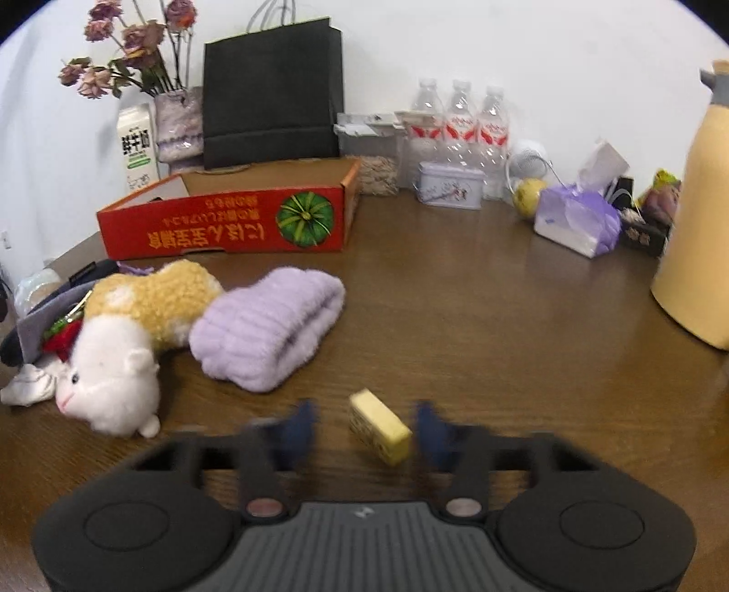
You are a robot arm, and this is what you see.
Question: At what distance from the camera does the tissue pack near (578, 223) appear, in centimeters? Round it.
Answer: 37 centimeters

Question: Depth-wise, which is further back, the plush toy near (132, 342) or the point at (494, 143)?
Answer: the point at (494, 143)

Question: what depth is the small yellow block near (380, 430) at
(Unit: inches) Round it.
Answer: 6 inches

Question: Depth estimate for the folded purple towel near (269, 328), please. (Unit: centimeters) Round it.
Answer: 17 centimeters

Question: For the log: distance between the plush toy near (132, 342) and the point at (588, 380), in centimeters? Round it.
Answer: 28 centimeters

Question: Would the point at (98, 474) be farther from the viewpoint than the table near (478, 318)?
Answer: no

